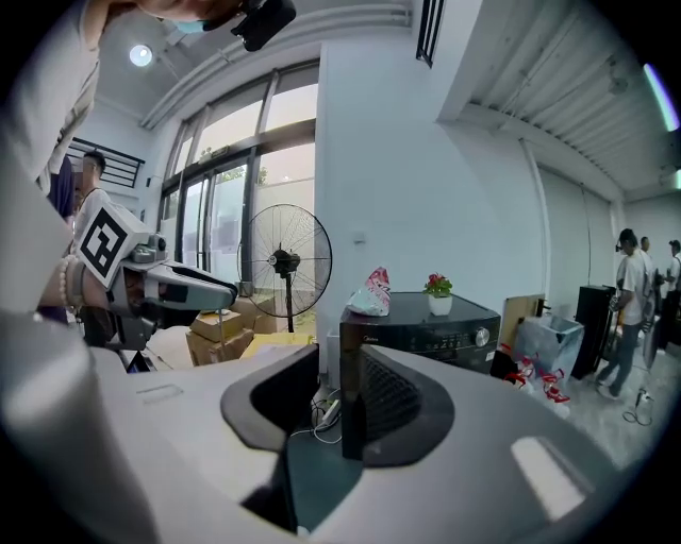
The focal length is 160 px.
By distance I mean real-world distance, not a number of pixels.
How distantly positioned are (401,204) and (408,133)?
689 millimetres

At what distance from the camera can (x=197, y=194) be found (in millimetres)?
1890

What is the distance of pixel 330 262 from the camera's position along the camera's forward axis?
94.9cm

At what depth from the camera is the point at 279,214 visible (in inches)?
45.45

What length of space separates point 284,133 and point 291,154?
0.29m

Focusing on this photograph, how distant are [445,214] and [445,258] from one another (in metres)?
0.35

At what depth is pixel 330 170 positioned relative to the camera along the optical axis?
123.2 centimetres

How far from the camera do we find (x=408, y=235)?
1.14 m

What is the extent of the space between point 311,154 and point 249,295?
1.66m

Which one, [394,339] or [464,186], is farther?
[464,186]

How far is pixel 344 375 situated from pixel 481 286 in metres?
1.27

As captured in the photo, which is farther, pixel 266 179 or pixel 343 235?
pixel 266 179

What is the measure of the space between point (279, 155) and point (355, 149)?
3.481 ft

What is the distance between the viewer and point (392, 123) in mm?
1097

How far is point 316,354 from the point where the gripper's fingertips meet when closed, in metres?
0.01

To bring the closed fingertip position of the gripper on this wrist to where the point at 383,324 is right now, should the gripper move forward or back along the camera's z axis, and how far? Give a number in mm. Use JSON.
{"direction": "forward", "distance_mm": 376}

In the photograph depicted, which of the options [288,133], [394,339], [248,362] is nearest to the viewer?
[248,362]

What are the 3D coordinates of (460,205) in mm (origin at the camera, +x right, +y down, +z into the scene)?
(965, -491, 1045)

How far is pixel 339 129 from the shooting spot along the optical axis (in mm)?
1187

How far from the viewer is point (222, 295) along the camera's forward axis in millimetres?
160

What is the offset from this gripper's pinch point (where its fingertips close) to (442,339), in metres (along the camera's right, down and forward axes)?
(0.340, 0.179, 0.330)

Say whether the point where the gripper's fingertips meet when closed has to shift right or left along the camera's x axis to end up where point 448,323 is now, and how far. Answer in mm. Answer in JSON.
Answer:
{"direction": "right", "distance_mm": 358}

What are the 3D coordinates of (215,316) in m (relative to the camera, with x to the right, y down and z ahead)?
(-0.967, 0.385, 1.053)

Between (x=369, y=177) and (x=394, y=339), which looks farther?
(x=369, y=177)

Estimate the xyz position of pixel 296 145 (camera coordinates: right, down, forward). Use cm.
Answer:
(-50.4, -147.3, 161.9)

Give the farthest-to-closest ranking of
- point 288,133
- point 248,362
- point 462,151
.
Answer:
point 288,133 > point 462,151 > point 248,362

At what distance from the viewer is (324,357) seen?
126.0 cm
